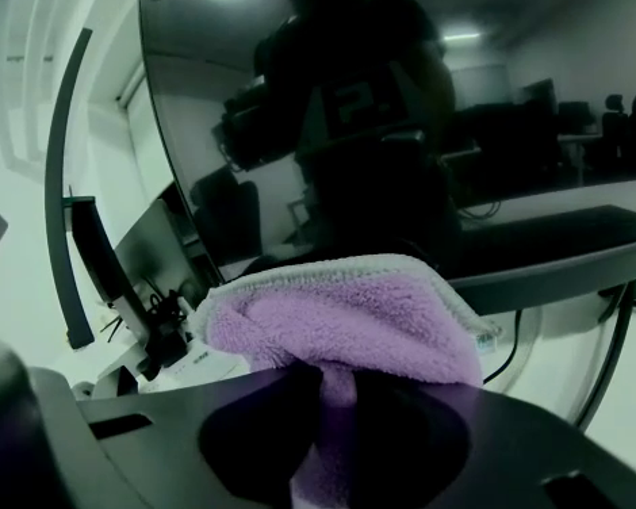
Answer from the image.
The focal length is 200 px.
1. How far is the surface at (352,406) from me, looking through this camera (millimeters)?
The camera is 84 mm from the surface at (352,406).
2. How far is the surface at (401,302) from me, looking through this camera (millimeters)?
The camera is 76 mm from the surface at (401,302).
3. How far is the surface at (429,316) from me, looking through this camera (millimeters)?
The camera is 72 mm from the surface at (429,316).
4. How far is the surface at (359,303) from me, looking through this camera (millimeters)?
The camera is 83 mm from the surface at (359,303).
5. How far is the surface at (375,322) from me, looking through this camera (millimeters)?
The camera is 80 mm from the surface at (375,322).
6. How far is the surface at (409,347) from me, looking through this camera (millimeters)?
The camera is 73 mm from the surface at (409,347).
